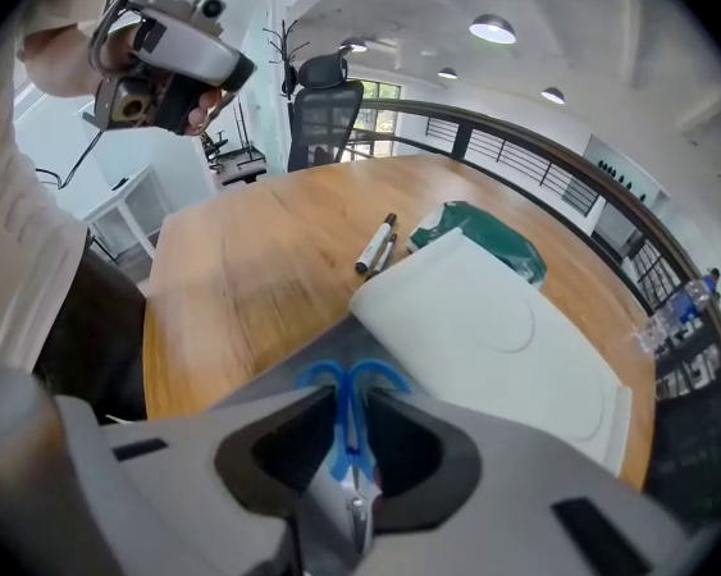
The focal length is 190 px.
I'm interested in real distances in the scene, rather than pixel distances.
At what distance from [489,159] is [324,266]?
6.117m

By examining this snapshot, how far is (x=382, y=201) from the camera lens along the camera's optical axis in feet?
1.251

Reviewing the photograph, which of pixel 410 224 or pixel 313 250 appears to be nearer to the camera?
pixel 313 250

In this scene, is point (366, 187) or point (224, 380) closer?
point (224, 380)

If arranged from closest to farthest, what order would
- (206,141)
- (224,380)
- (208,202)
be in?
1. (224,380)
2. (208,202)
3. (206,141)

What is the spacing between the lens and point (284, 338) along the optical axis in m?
0.187

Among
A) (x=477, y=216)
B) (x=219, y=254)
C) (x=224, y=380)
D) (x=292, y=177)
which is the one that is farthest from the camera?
(x=292, y=177)

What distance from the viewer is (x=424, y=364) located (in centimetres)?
10.7

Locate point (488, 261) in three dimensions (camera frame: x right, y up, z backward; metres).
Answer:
(0.117, 0.024, -0.158)

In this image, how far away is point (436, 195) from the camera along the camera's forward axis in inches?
16.85

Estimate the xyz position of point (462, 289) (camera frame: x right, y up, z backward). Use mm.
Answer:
(79, -1, -139)

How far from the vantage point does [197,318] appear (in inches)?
7.50

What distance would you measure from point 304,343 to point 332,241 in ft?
0.541

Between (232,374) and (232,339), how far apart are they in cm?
3.9

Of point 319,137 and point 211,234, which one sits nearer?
point 211,234

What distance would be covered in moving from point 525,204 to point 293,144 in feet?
3.447

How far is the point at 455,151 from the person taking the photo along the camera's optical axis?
76.8 cm

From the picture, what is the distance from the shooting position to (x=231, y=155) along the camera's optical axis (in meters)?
3.111

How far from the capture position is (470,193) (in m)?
0.463

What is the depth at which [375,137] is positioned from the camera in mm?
1193

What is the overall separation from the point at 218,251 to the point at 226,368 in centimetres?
19.7

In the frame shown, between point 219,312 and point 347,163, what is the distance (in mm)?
559

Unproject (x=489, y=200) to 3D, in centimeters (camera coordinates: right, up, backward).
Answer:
(35.8, 24.3, -45.5)
